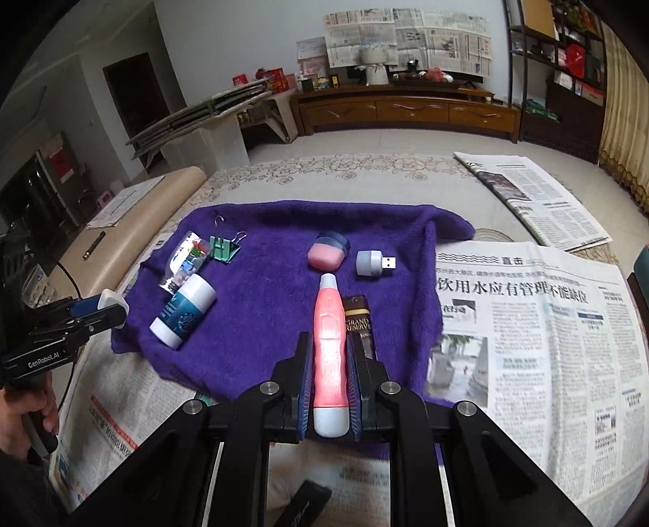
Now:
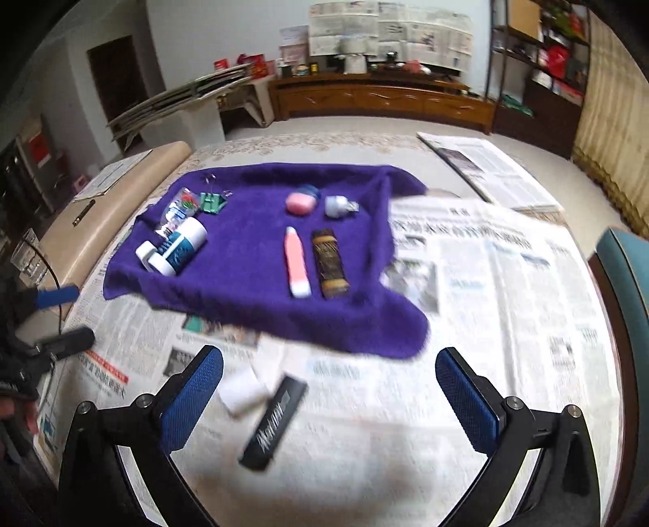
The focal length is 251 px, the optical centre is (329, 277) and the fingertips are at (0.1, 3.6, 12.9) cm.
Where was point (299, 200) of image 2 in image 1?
[324, 251]
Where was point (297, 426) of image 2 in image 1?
out of view
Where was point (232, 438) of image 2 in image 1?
out of view
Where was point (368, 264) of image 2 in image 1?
[411, 351]
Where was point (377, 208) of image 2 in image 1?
[421, 269]
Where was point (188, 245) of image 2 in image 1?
[193, 309]
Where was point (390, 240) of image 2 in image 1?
[438, 318]
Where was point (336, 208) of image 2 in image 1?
[369, 266]
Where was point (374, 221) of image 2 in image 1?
[418, 287]
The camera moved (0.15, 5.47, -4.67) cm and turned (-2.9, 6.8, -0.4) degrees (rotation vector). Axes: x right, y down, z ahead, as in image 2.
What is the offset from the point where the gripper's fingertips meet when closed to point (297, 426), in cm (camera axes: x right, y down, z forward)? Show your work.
Match in image 1: out of view, so can't triangulate
Estimated depth ≈ 15.6 cm
Right of the camera ≈ -2.3 cm
Down from the camera ≈ 10.8 cm
Offset = (right, down, depth) - fingertips = (-2.3, 10.8, 15.6) - (0.1, 3.6, 12.9) = (-2.4, 7.2, 2.7) cm
Between the fingers? no
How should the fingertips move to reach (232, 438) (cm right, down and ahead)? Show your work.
Match in image 1: out of view, so can't triangulate
Estimated depth ≈ 15.1 cm
Right of the camera ≈ -7.3 cm
Down from the camera ≈ 12.3 cm
Offset = (right, down, depth) - fingertips = (-7.3, 12.3, 15.1) - (0.1, 3.6, 12.9) = (-7.4, 8.7, 2.2) cm
Between the fingers? no
